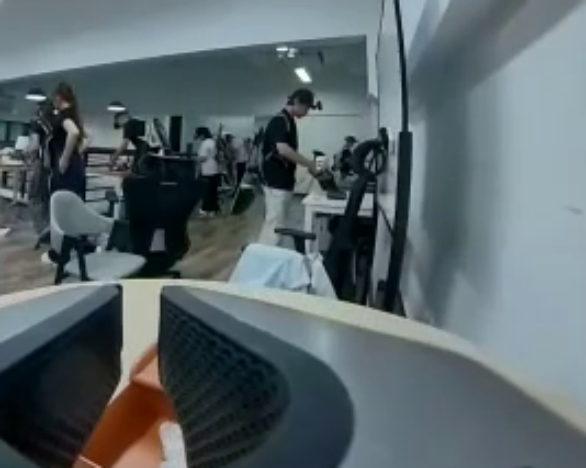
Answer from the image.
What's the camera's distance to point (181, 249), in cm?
213.0 centimeters
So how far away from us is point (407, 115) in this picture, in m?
1.020 meters
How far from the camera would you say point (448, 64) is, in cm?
145.4 centimeters
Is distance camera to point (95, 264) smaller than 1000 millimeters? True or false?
False
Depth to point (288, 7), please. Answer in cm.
280.9 centimeters
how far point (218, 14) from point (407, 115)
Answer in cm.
285.3 centimeters
